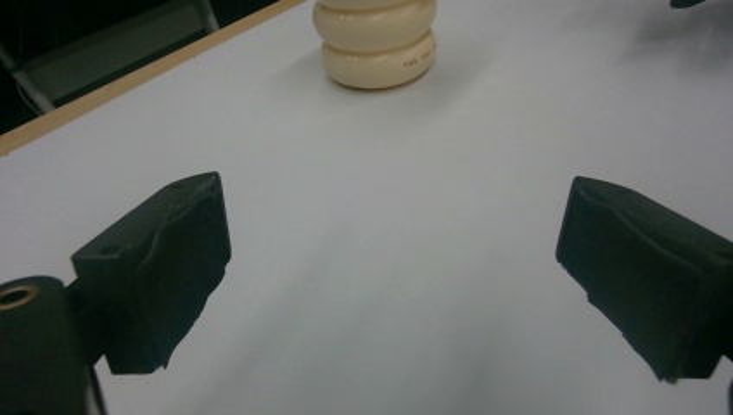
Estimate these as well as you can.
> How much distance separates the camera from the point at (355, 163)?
26.1 cm
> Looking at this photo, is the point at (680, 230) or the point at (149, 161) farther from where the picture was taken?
the point at (149, 161)
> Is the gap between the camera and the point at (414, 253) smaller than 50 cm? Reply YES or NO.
YES
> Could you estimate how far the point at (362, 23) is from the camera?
28.2 cm
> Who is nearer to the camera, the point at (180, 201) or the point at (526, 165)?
the point at (180, 201)
